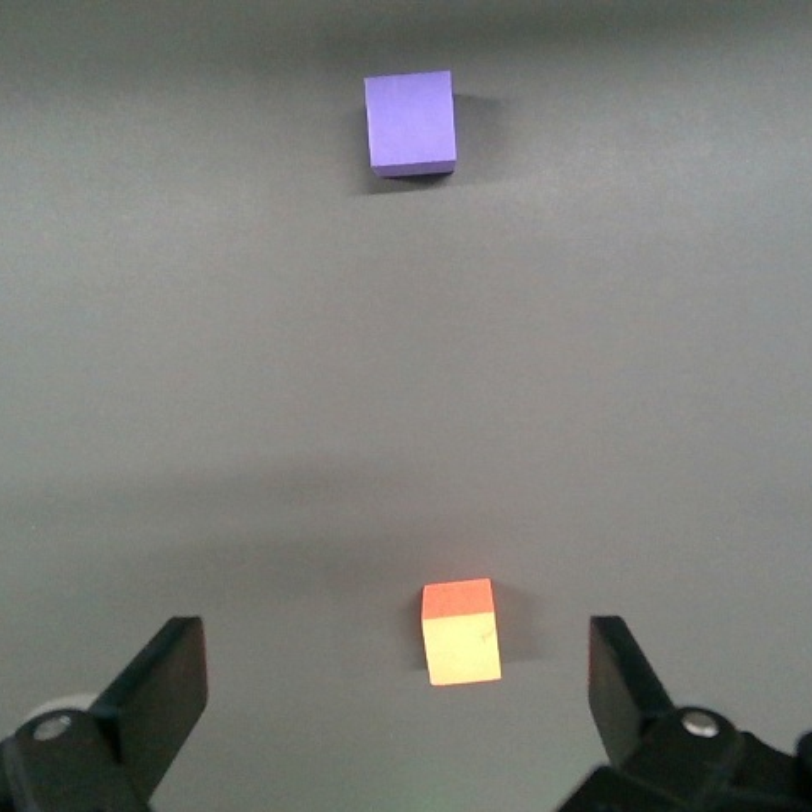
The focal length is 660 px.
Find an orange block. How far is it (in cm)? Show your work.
Location: (459, 609)
Edges: (454, 583), (465, 682)
Size in the image = sqrt((465 - 454)^2 + (682 - 583)^2) = 100 px
Actual size: about 8.3 cm
Distance from the camera = focal length * actual size / size in the image = 660 * 8.3 / 100 = 54.8 cm
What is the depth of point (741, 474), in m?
0.56
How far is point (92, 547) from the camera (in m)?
0.59
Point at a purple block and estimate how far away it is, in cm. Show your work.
Location: (410, 109)
Edges: (369, 128), (453, 121)
Size in the image = sqrt((453 - 369)^2 + (128 - 121)^2) = 84 px
Actual size: about 6.0 cm
Distance from the camera = focal length * actual size / size in the image = 660 * 6.0 / 84 = 47.1 cm
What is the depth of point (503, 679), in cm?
61.2
